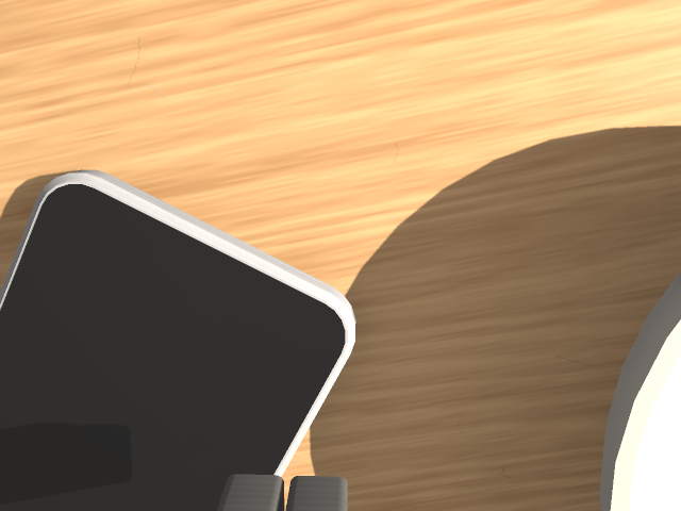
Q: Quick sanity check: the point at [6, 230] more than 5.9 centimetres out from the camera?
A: yes
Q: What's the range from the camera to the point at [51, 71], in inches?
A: Approximately 5.0 inches.
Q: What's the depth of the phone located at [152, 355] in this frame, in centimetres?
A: 13.3 centimetres, roughly.
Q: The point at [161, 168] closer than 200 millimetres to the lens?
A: yes
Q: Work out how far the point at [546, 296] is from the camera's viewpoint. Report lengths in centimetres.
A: Roughly 13.6 centimetres.
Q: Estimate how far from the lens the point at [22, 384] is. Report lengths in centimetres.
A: Estimated at 13.6 centimetres.
